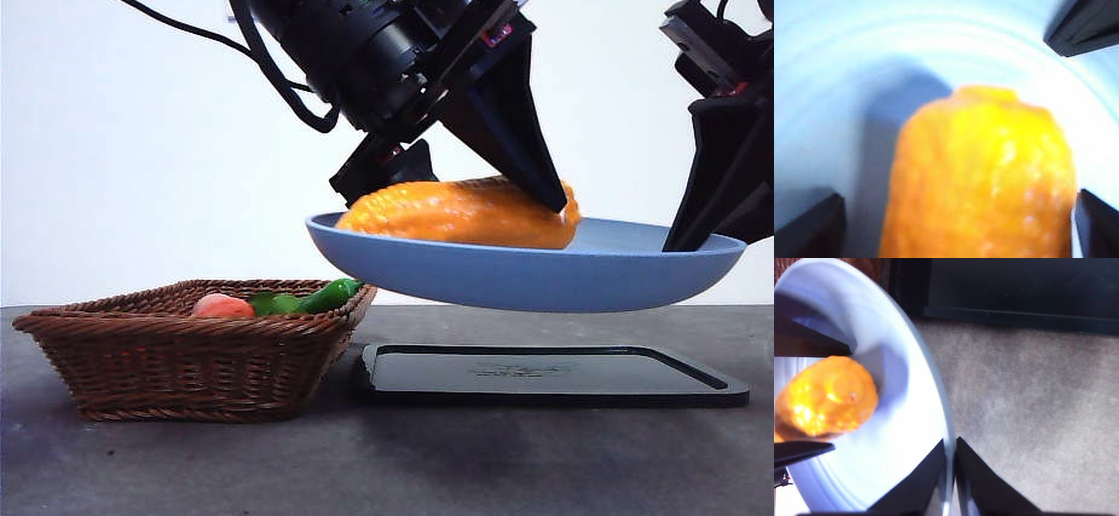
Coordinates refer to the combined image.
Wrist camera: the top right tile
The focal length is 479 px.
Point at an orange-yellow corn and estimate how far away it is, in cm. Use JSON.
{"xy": [975, 227], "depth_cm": 10.0}
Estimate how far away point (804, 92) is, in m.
0.128
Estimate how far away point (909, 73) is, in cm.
14.3
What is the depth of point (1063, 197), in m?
0.111
